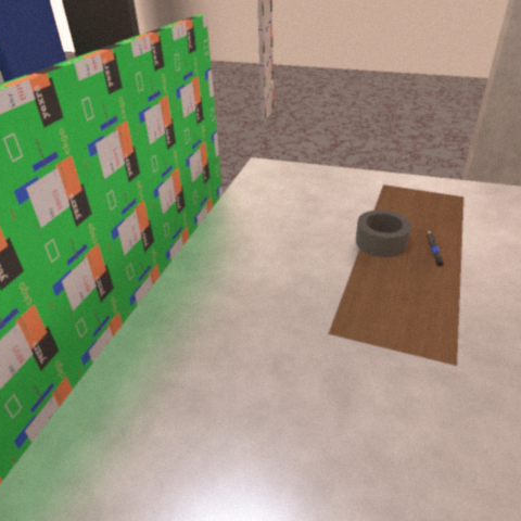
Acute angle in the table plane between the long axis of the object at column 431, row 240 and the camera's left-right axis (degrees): 83
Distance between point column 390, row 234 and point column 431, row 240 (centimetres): 11
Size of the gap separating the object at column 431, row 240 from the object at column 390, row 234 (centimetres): 4
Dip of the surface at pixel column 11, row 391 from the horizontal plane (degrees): 90
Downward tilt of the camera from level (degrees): 36
